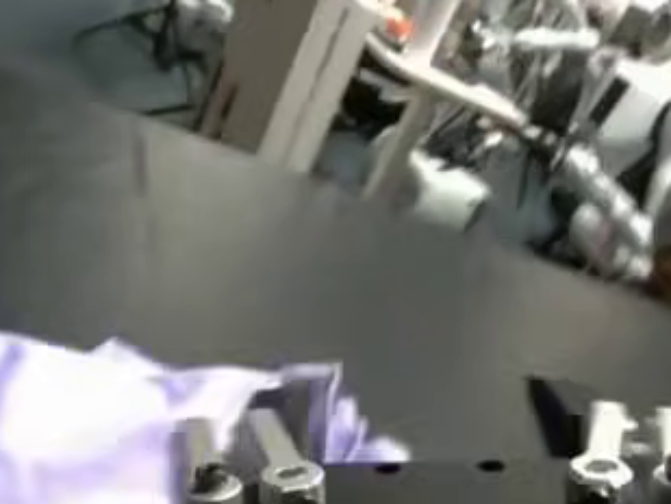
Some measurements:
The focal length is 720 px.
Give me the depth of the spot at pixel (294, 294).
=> 0.47 m
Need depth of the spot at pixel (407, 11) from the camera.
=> 2.38 m
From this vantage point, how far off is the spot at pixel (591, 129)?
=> 2.02 m
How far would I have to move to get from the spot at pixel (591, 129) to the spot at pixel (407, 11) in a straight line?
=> 0.77 m
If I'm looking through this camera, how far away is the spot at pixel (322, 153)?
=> 3.23 m
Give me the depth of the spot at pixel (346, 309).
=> 0.48 m
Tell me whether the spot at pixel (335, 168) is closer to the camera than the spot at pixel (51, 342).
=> no
